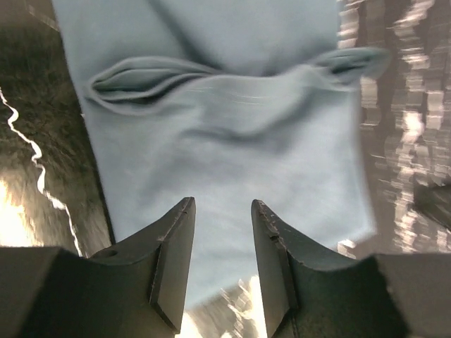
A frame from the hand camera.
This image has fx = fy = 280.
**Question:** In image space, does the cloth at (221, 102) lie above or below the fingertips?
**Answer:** Above.

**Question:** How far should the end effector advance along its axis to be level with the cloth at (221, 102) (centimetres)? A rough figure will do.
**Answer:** 8cm.

